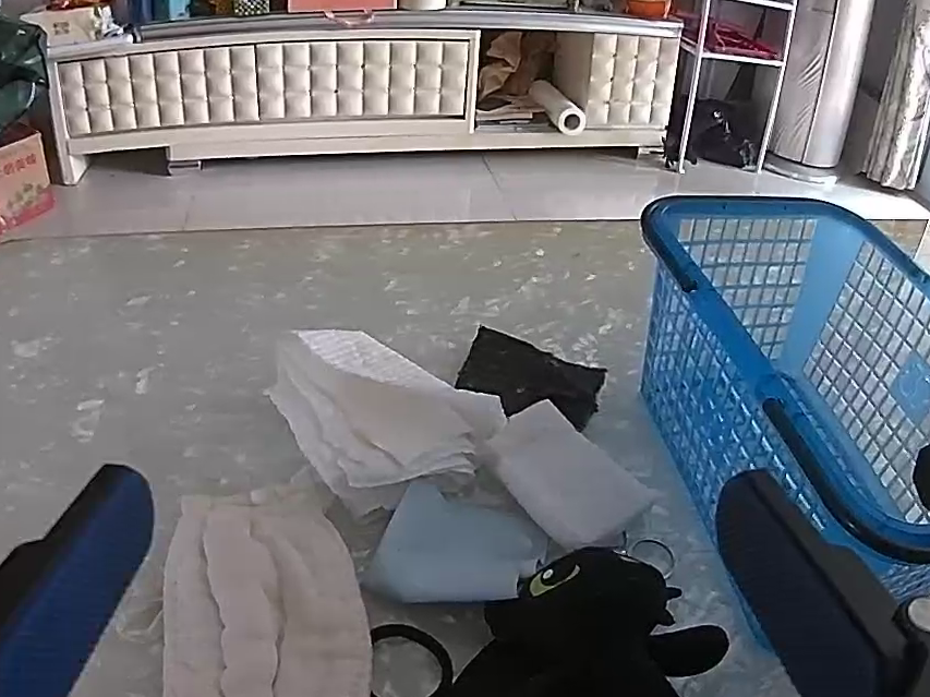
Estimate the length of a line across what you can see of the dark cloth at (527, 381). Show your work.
True size ≈ 9.4 cm
Endpoints: (465, 359), (596, 406)
Apparent size = sqrt((596 - 465)^2 + (406 - 359)^2) = 139 px
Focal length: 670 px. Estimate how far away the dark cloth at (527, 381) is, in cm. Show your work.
Distance from the camera = focal length * true size / apparent size = 670 * 9.4 / 139 = 45.3 cm
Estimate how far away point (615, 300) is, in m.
0.528
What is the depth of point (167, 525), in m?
0.327
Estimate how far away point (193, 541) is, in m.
0.312
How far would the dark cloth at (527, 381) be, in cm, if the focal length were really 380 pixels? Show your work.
Distance from the camera = focal length * true size / apparent size = 380 * 9.4 / 139 = 25.7 cm
